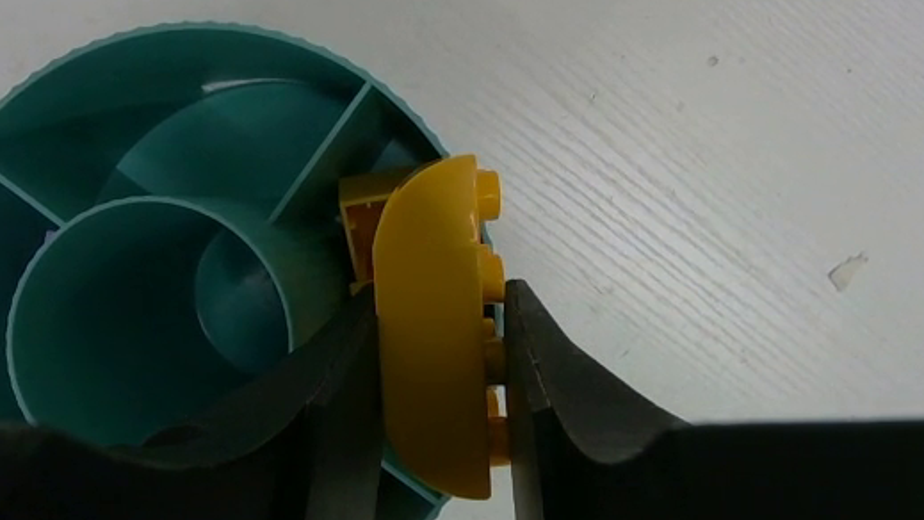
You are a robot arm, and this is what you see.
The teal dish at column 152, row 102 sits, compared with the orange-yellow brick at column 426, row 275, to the left in the photo.
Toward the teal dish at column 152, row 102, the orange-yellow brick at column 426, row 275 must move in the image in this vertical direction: up.
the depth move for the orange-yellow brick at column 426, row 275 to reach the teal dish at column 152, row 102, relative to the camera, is farther
